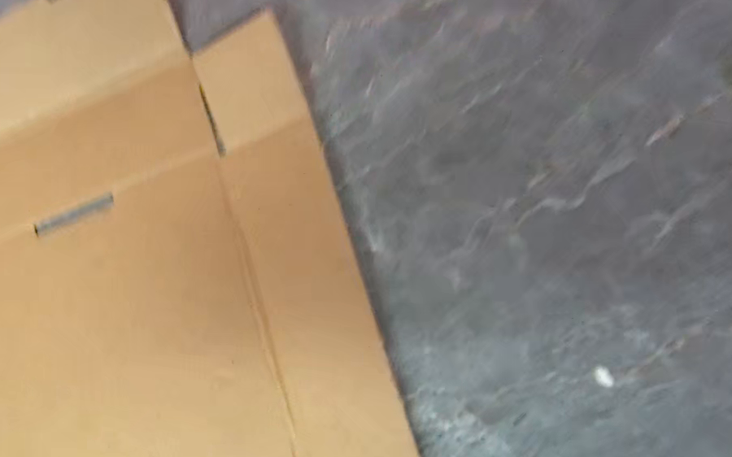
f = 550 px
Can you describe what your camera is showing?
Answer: A piece of brown cardboard with folds and slots lies on a grey marble-patterned surface, with a small white speck off to the right.
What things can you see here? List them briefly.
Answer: Flattened cardboard, grey marbled surface, small white speck
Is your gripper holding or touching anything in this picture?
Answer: No gripper is visible in the picture, and nothing is seen being held.
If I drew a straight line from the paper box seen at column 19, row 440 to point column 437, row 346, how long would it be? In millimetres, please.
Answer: The distance is about 173 millimeters.
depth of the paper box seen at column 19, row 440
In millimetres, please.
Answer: Around 197 millimeters.
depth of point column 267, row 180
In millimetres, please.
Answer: Roughly 217 millimeters.
